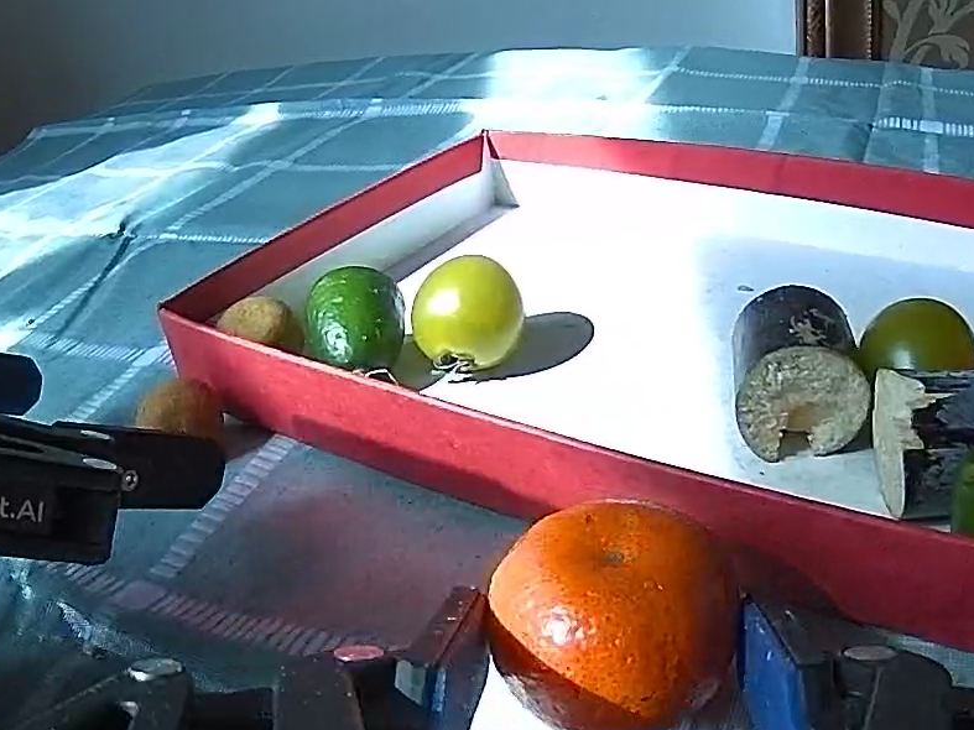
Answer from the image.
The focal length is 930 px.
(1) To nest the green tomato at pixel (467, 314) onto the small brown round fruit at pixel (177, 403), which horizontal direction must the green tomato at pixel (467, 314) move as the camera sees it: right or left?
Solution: left
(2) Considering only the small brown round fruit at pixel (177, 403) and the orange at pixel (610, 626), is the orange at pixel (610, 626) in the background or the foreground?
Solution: the foreground
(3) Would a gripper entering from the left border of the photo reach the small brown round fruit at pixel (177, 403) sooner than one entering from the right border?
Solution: yes
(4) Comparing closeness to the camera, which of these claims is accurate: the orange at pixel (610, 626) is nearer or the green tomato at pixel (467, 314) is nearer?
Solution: the orange is nearer
